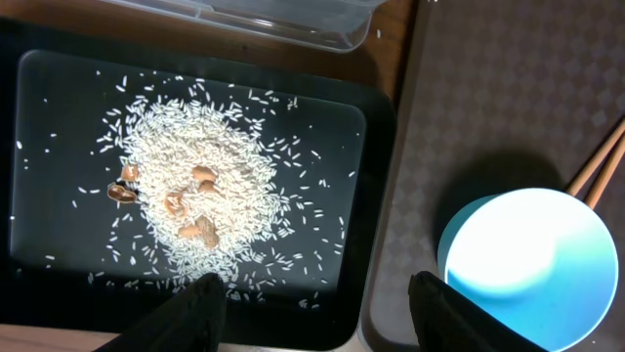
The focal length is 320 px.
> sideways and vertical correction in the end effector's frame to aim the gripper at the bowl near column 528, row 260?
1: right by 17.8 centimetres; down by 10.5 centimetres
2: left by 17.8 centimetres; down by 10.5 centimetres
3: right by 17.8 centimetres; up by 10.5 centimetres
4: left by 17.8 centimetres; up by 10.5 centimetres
1: right by 17.8 centimetres; down by 10.5 centimetres
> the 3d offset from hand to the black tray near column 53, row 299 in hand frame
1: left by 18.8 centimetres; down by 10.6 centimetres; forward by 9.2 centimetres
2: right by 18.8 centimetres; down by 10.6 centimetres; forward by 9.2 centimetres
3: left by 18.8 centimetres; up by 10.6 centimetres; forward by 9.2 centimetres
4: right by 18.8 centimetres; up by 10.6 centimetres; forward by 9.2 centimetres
1: left by 18.8 centimetres; down by 10.6 centimetres; forward by 9.2 centimetres
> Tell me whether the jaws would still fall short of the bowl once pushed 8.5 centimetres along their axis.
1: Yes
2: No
1: Yes
